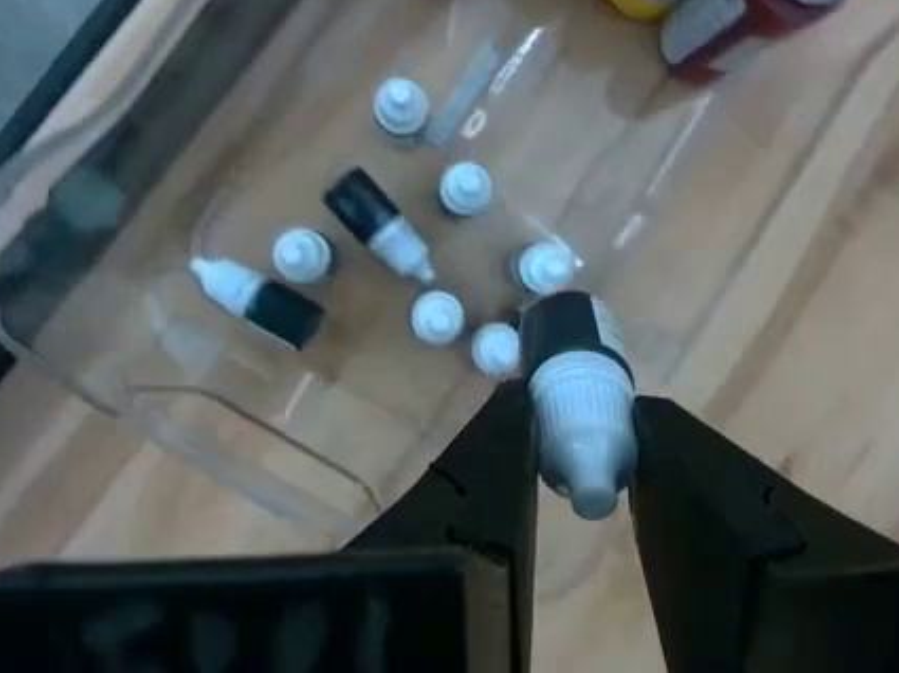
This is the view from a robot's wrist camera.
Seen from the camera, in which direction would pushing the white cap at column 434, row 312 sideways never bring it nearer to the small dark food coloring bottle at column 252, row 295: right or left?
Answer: Right
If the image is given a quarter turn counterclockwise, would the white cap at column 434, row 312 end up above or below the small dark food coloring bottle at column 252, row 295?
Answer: Above
